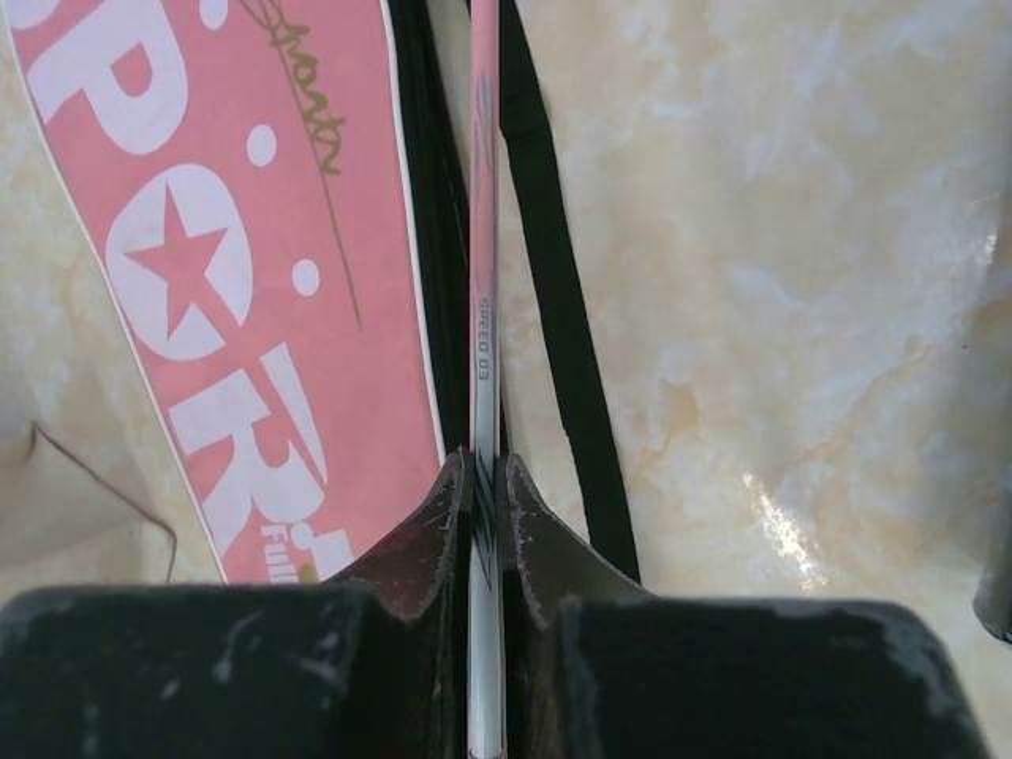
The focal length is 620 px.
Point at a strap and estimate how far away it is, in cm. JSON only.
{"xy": [525, 119], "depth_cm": 23.8}
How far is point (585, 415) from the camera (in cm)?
24.5
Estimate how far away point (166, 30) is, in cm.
28.6
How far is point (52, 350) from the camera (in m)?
0.391
